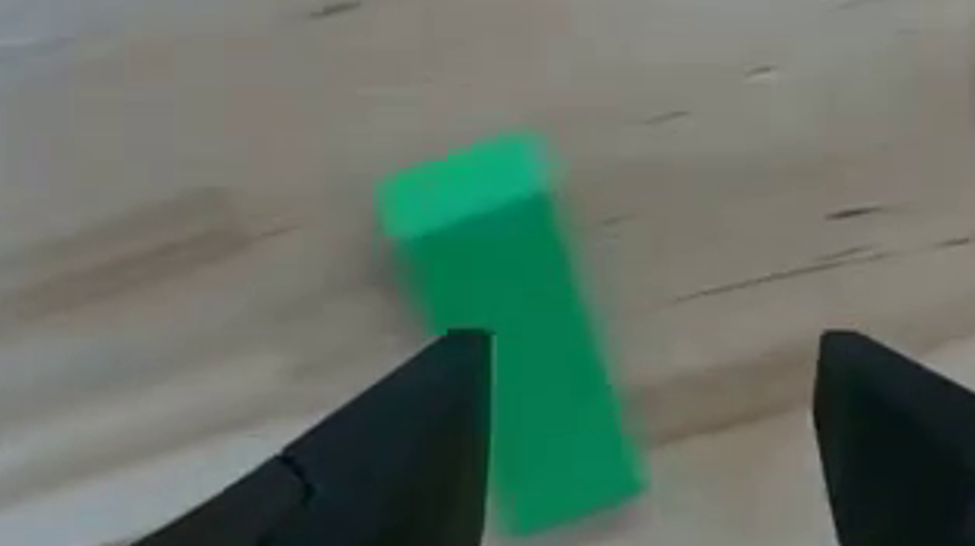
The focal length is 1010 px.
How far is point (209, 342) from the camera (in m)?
0.119
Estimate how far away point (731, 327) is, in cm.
13.1
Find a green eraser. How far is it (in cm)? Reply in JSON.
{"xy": [464, 209], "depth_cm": 11.5}
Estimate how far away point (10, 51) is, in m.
0.106
